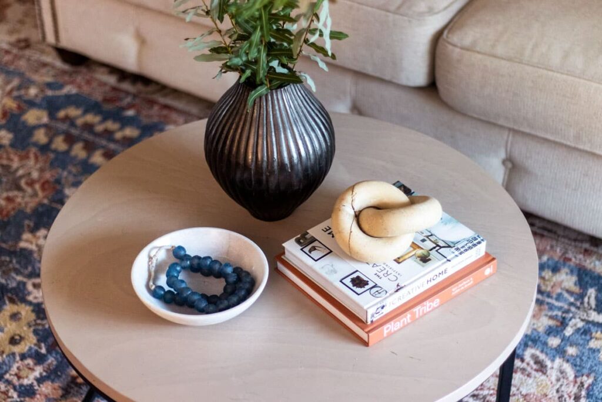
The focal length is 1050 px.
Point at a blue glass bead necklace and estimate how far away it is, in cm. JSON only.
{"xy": [206, 269], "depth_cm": 151.8}
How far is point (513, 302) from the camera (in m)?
1.461
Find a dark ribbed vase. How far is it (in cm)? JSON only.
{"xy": [270, 149], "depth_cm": 151.4}
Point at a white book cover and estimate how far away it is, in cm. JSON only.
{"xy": [390, 274], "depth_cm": 145.5}
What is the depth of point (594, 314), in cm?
195.4
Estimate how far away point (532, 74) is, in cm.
192.5
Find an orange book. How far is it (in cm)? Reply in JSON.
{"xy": [398, 312], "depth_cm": 142.4}
